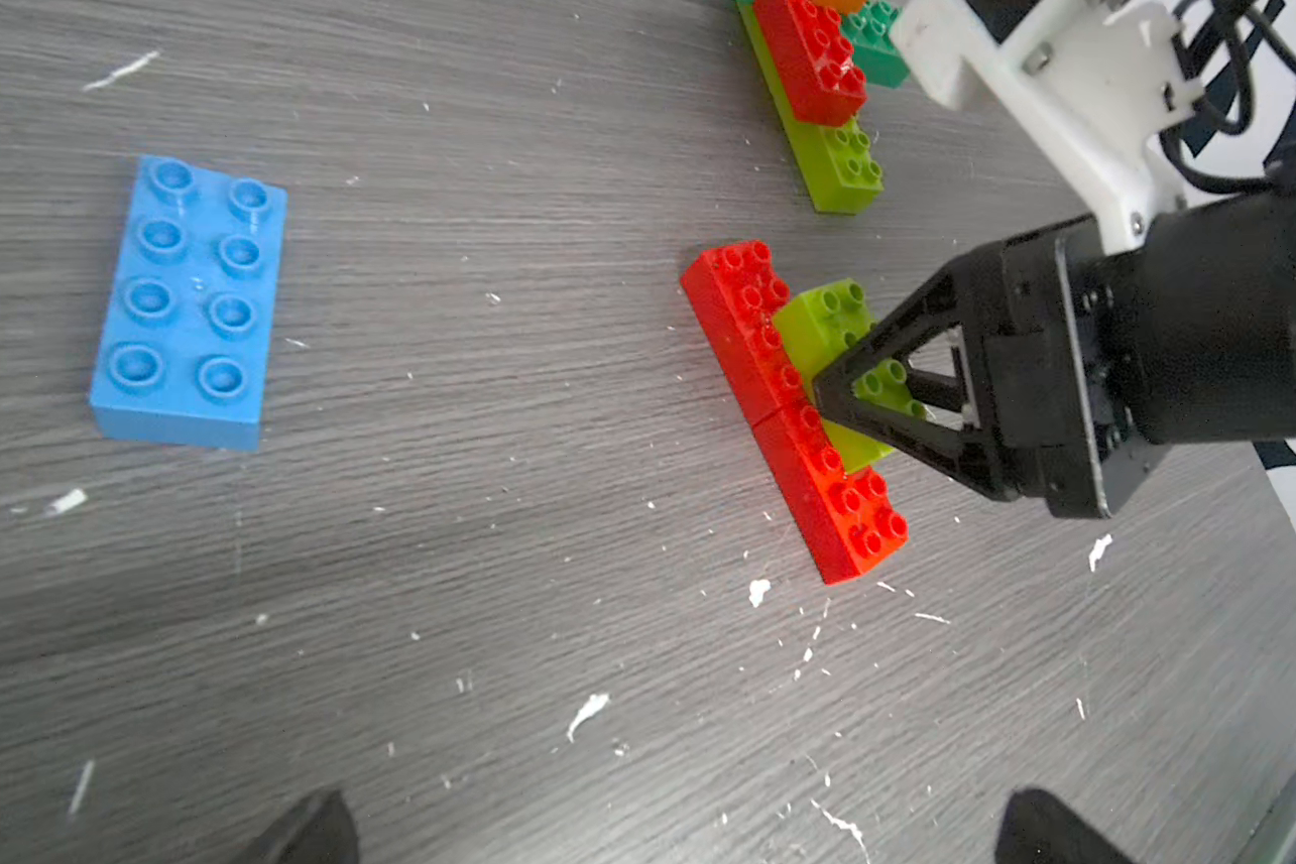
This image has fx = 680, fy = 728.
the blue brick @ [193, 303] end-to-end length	6.7 centimeters
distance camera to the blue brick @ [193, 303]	16.3 centimeters
